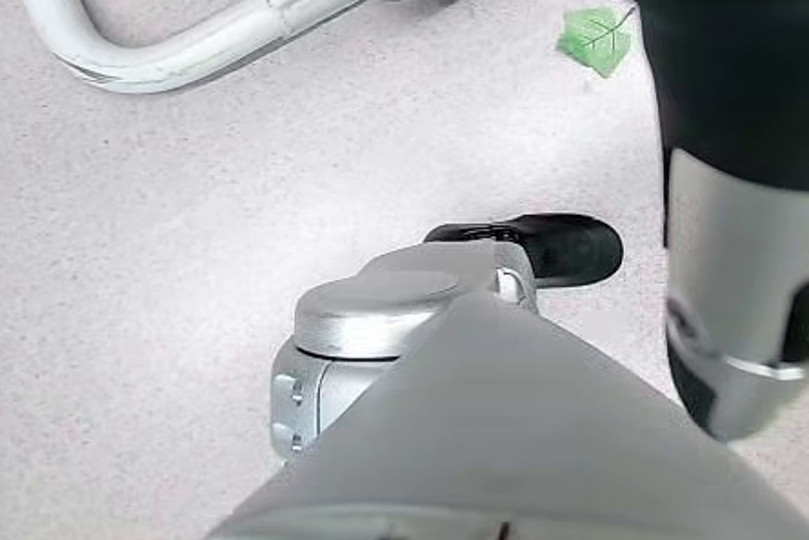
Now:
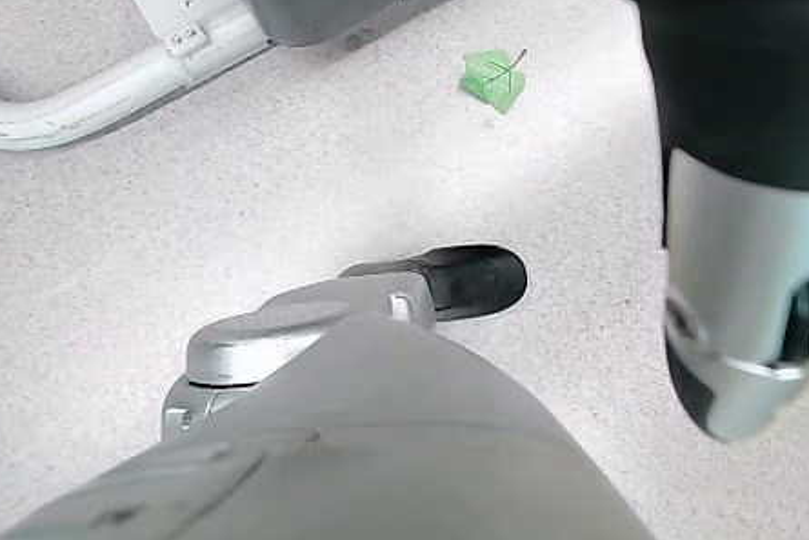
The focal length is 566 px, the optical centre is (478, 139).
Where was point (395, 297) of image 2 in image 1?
[502, 273]
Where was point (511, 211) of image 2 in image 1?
[608, 181]
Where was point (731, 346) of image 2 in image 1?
on the gripper
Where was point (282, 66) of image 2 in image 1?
[376, 20]
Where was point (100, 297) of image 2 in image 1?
[205, 237]
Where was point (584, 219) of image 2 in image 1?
hidden
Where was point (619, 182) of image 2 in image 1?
hidden
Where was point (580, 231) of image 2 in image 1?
hidden
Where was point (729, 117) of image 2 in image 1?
on the gripper
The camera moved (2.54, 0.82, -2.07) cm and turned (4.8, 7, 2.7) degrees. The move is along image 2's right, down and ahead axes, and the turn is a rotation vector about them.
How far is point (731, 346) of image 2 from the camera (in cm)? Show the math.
Match in image 1: it moves with the camera, so can't triangulate
Depth by eye ≈ 7.9 cm
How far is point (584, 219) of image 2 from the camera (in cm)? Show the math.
Match in image 1: hidden, so can't triangulate
Depth by eye ≈ 61.3 cm
